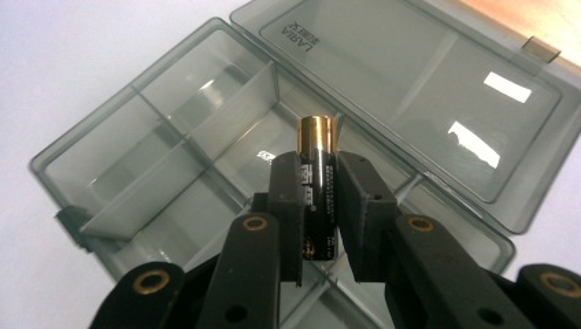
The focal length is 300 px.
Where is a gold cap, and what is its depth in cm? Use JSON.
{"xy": [317, 126], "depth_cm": 9.9}
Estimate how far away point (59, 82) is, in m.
0.213
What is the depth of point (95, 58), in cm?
21.9
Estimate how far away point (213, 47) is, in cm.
19.1
